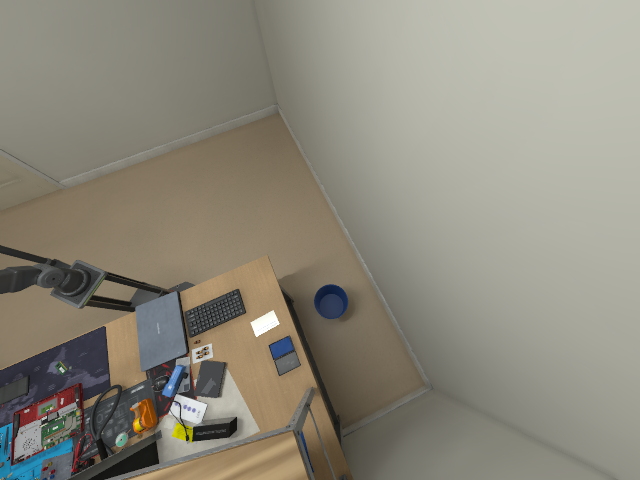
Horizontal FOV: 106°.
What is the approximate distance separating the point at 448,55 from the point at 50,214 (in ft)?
11.626

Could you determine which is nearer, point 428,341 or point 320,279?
point 428,341

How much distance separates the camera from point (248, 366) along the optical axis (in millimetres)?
1132

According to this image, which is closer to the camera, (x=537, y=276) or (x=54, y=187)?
(x=537, y=276)

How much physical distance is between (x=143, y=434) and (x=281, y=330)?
71.9 cm

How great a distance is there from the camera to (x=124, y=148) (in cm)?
244.7

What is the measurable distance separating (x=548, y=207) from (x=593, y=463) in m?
0.700

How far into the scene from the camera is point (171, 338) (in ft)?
3.855

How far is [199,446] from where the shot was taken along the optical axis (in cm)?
102.5

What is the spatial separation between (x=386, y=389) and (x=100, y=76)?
322.4cm

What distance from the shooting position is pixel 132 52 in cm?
186.1

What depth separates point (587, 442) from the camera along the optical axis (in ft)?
1.994

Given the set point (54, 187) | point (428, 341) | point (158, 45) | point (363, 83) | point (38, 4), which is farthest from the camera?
point (54, 187)

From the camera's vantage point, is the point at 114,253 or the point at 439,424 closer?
the point at 439,424

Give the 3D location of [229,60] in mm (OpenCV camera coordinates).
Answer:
(-815, -1616, 2173)

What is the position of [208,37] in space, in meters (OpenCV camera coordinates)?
(-0.912, -1.656, 1.974)

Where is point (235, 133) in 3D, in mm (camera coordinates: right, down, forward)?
(-951, -1198, 2715)

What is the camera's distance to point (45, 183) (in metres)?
2.420

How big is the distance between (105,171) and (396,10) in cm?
313.7

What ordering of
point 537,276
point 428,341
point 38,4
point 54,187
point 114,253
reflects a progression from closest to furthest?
point 537,276 → point 428,341 → point 38,4 → point 114,253 → point 54,187

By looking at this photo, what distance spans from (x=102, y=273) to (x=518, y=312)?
167.9 centimetres

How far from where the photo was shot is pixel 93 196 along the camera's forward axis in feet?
8.147

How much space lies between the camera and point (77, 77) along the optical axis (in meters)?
1.852
